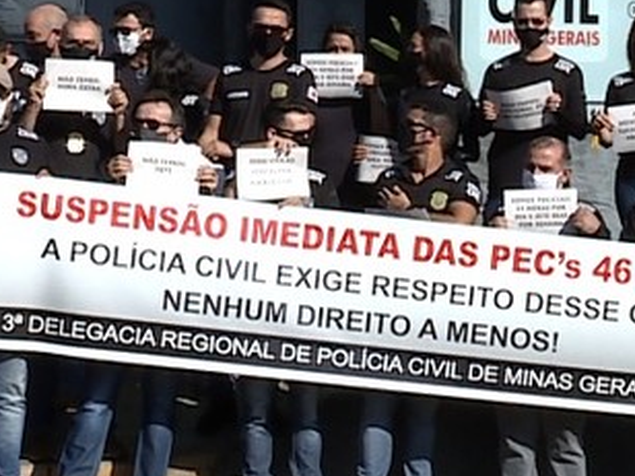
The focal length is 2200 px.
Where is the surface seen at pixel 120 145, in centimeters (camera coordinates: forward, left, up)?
(1085, 97, 46)

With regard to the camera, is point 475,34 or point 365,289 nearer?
point 365,289

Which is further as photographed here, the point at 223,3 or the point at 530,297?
the point at 223,3

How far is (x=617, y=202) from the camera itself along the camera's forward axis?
10787mm

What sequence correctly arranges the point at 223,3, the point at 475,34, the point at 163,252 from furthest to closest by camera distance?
1. the point at 223,3
2. the point at 475,34
3. the point at 163,252

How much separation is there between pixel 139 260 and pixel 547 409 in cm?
199

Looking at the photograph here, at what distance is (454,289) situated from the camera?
32.5 feet

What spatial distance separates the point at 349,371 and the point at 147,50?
7.81 feet

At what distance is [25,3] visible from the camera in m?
16.1

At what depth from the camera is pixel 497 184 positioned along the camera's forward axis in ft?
34.7

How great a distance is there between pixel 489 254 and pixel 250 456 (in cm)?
142

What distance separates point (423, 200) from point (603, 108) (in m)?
1.32

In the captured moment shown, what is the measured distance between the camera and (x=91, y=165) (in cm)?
1033

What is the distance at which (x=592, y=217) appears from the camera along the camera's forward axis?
9985 mm

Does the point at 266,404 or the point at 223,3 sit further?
the point at 223,3

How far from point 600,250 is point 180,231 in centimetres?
190

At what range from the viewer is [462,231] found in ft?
32.4

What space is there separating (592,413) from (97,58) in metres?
2.93

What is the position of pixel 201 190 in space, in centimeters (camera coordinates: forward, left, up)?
(1019, 54, 22)

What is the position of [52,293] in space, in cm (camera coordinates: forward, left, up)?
(984, 117, -25)

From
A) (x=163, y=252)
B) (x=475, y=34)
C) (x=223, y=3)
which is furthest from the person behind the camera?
(x=223, y=3)

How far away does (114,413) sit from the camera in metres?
10.6

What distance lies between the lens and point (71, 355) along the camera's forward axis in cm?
983
